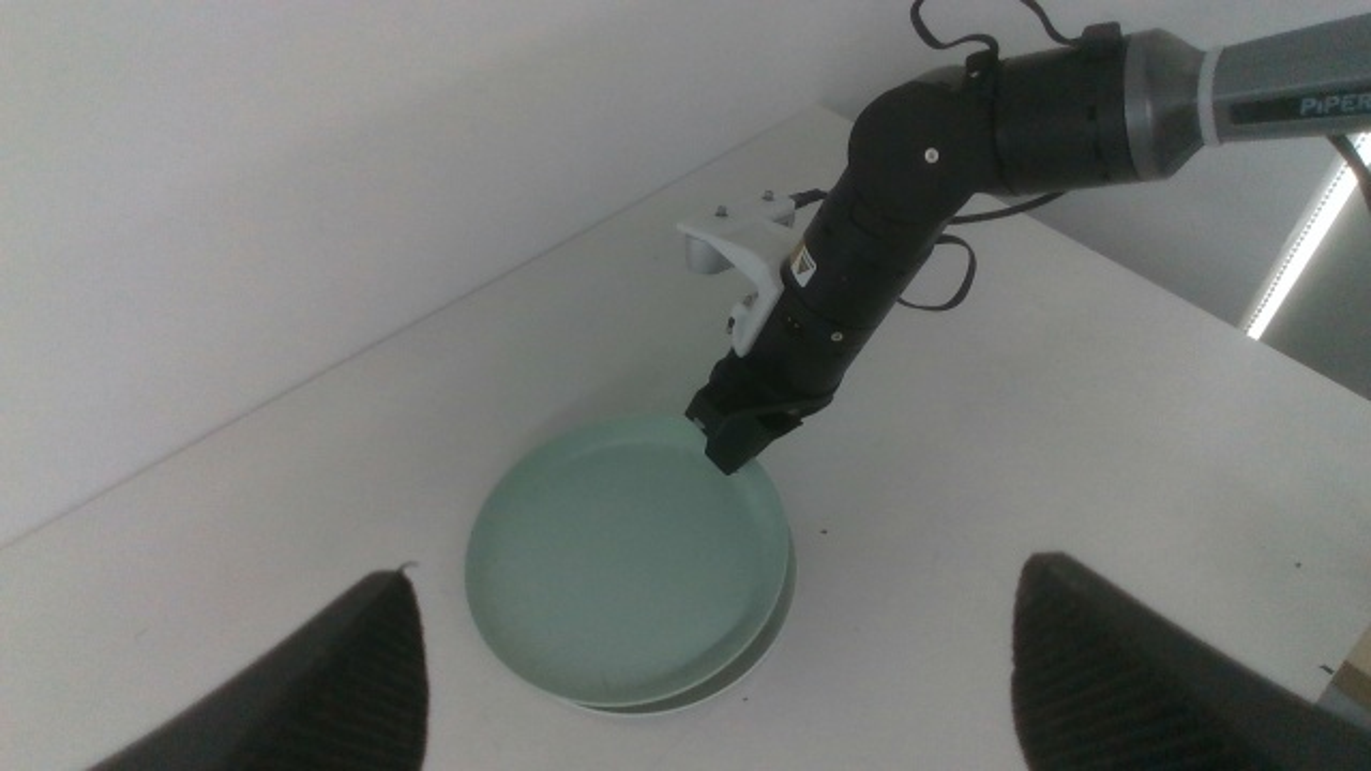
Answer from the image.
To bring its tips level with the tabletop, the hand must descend 41.3 cm.
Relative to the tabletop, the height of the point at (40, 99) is 26.3 cm.
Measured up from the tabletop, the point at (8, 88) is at 27.4 cm.
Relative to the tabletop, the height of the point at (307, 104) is 20.3 cm.
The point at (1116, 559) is 0.0 cm above the tabletop.
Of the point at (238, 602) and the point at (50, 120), the point at (50, 120) is higher.
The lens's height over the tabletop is 52.1 cm.
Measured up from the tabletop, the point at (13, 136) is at 25.0 cm.
